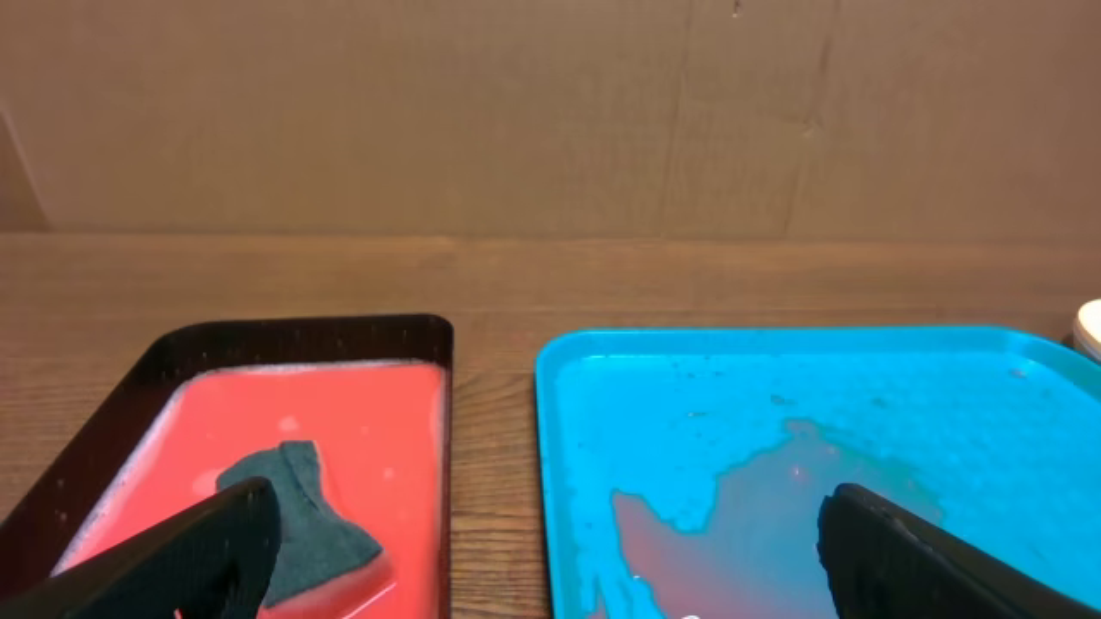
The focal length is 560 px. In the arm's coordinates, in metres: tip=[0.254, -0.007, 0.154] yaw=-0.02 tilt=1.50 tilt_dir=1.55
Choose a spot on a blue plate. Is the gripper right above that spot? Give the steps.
Blue plate: at (709, 427)
Spot straight below the gripper: below the image
Gap right in the image ~ 0.108 m
Gap up in the image ~ 0.205 m
Image right, in the arm's axes = (cos(yaw), sin(yaw)) = (cos(-0.02), sin(-0.02)) = (1.000, -0.020)
Image up, in the arm's axes = (-sin(yaw), cos(yaw)) = (0.020, 1.000)
Move = gap right * image right + gap up * image up = 0.108 * (1.000, -0.020) + 0.205 * (0.020, 1.000) = (0.112, 0.203) m
New position = tip + move = (0.254, -0.007) + (0.112, 0.203) = (0.366, 0.196) m
Length of the move = sqrt(0.112**2 + 0.203**2) = 0.232 m
Lined up (within 0.02 m)? 0.232 >= 0.02, so no
